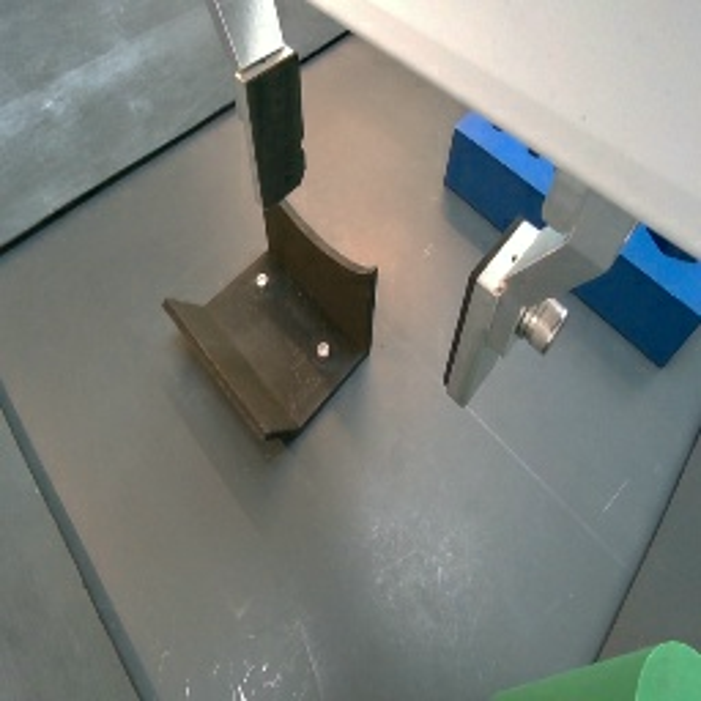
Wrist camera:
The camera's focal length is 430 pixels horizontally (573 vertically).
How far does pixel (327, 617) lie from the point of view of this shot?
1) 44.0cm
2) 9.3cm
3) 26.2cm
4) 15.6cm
3
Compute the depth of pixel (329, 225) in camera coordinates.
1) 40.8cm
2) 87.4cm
1
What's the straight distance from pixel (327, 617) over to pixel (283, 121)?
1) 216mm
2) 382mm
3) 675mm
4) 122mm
1
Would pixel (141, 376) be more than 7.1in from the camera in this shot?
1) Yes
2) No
1
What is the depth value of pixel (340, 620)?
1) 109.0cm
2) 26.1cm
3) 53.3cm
2
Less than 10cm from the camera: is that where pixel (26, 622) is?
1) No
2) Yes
1
